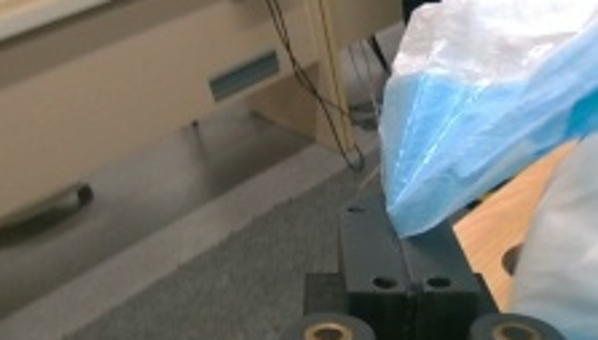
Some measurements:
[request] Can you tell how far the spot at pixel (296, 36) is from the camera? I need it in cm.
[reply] The spot at pixel (296, 36) sits about 162.1cm away.
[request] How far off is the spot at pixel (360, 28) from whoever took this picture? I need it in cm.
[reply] I'd say 173.9cm.
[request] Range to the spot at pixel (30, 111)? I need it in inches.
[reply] Around 50.5in.
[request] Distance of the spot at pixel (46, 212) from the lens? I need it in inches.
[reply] Looks like 75.4in.
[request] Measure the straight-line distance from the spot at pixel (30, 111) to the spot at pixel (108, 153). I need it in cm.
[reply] They're about 20.2cm apart.
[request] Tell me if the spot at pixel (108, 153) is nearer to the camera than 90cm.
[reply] Nope.
